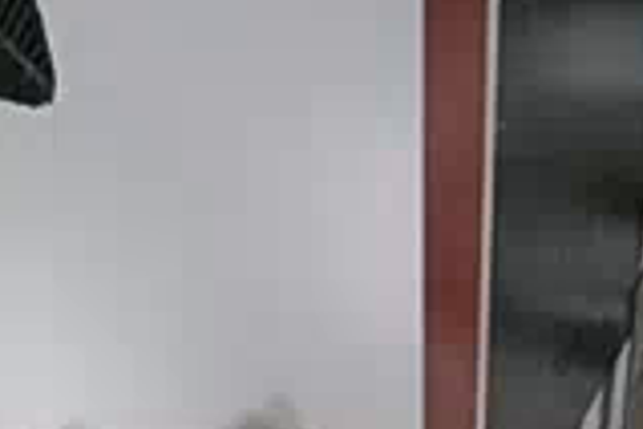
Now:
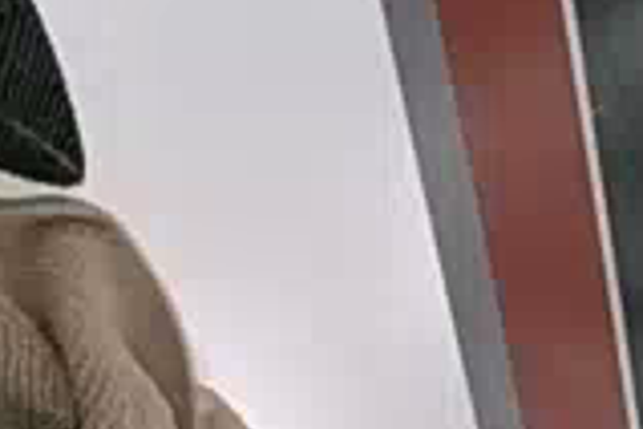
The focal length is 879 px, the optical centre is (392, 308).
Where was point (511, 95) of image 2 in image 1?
[428, 96]
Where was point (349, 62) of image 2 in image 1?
[398, 103]
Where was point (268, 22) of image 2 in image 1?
[351, 63]
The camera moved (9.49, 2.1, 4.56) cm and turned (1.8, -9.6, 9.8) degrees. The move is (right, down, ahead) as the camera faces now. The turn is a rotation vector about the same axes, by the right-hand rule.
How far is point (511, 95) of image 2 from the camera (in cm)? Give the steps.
Match in image 1: (428, 96)
Lens distortion: small
Without the rotation = (428, 96) rotated by (-1.8, 9.6, -9.8) degrees = (541, 106)
Disparity in x = 541 − 511 = 30 px
Pixels from centre = 541 − 392 = 149 px
Depth = (focal length × move right − pixels from centre × move ahead) ÷ disparity = (879 × 9.49 − 149 × 4.56) ÷ 30 = (8341.71 − 679.44) ÷ 30 = 7662.27 ÷ 30 = 255.4 cm
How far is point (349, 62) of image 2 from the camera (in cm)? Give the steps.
Match in image 1: (398, 103)
Lens distortion: small
Without the rotation = (398, 103) rotated by (-1.8, 9.6, -9.8) degrees = (512, 119)
Disparity in x = 512 − 349 = 163 px
Pixels from centre = 512 − 392 = 120 px
Depth = (focal length × move right − pixels from centre × move ahead) ÷ disparity = (879 × 9.49 − 120 × 4.56) ÷ 163 = (8341.71 − 547.2) ÷ 163 = 7794.51 ÷ 163 = 47.8 cm
